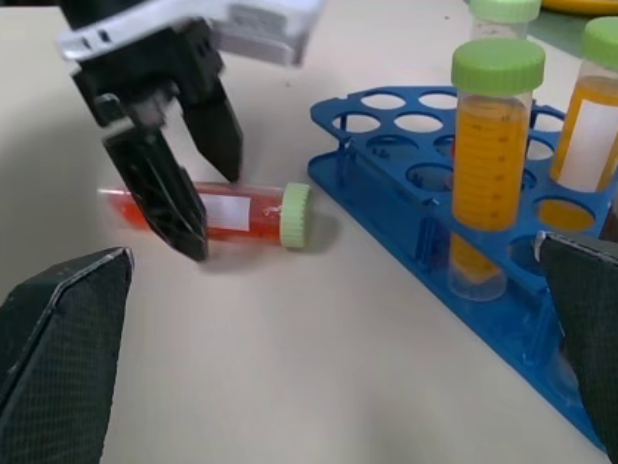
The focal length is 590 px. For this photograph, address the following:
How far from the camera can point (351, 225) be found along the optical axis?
330 millimetres

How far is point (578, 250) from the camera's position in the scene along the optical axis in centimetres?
9.1

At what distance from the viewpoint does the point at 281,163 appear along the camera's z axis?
1.251 ft

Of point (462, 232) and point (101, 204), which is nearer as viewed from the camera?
point (462, 232)

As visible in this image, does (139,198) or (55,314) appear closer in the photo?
(55,314)

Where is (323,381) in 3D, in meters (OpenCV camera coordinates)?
(0.005, 0.060, 0.236)

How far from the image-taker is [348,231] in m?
0.324

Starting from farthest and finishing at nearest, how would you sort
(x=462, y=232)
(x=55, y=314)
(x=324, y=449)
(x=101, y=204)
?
(x=101, y=204), (x=462, y=232), (x=324, y=449), (x=55, y=314)

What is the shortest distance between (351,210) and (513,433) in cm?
15.1

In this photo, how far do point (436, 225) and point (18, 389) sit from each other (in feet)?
0.799

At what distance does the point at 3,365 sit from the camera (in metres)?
0.061

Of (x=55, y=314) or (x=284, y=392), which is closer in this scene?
(x=55, y=314)

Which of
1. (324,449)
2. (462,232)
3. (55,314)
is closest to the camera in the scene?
(55,314)

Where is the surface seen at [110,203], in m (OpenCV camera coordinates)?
(-0.114, -0.017, 0.329)

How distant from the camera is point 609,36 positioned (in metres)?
0.260

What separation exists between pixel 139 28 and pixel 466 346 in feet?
0.633

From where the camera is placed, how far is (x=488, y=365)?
0.248 meters

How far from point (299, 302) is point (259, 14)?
12.8 centimetres

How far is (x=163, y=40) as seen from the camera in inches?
9.51

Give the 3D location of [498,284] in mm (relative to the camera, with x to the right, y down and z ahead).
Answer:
(84, 23, 265)

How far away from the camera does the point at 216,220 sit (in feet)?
0.986

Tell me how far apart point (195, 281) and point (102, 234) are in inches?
2.64

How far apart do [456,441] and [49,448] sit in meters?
0.179
